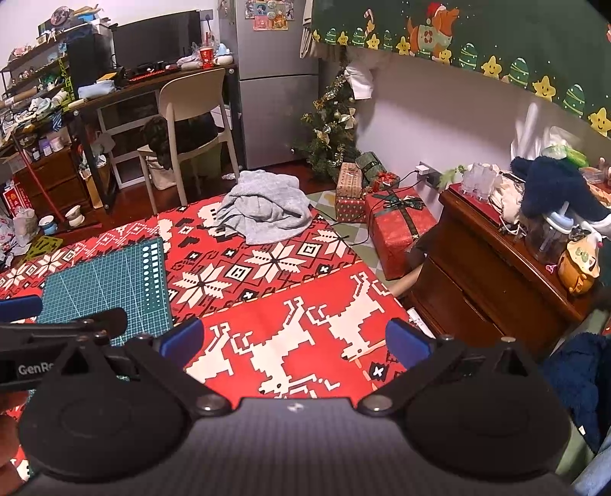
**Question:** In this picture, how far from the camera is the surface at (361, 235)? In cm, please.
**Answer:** 128.5

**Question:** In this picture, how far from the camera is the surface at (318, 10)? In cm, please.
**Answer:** 99.3

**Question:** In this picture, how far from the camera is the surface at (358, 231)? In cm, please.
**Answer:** 131.5

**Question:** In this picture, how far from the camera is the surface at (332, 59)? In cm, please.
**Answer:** 129.1

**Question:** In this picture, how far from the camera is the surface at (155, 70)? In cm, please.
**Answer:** 144.5

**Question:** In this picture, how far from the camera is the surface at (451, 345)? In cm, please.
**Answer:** 7.8

